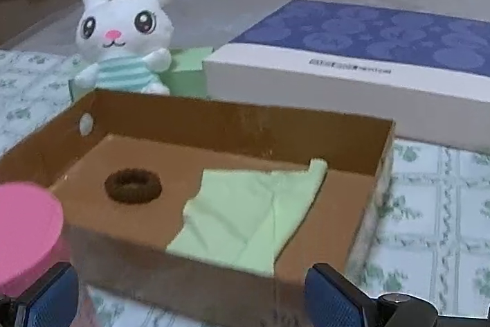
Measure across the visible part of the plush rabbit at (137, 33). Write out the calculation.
Physical size ≈ 12.2 cm
Edges: (76, 32), (172, 35)
Size in the image = √((172 − 76)² + (35 − 32)²) = 96 px
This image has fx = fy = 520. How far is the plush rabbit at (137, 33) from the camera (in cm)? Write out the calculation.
Depth = focal length × physical size ÷ size in the image = 520 × 12.2 ÷ 96 = 66.1 cm
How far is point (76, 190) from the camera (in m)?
0.530
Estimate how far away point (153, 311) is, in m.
0.380
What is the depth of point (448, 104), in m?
0.476
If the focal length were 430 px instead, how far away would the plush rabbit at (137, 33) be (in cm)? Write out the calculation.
Depth = focal length × physical size ÷ size in the image = 430 × 12.2 ÷ 96 = 54.6 cm
